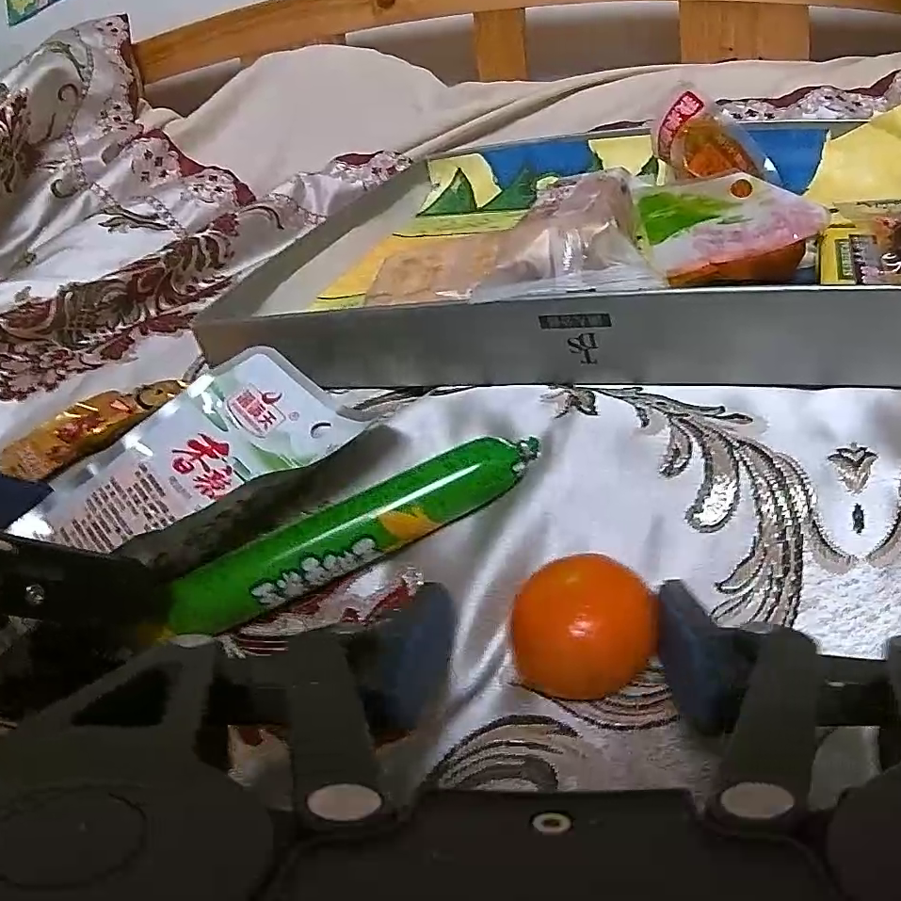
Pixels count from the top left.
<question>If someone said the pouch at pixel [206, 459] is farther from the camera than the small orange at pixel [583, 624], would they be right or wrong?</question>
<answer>right</answer>
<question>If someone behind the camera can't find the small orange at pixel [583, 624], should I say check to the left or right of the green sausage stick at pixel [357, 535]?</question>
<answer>right</answer>
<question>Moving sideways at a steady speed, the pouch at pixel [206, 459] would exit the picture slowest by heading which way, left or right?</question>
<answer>right</answer>
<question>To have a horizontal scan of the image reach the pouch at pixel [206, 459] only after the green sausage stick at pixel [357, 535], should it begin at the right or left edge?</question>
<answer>right</answer>
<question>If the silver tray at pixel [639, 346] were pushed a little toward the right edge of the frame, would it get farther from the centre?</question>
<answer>yes</answer>
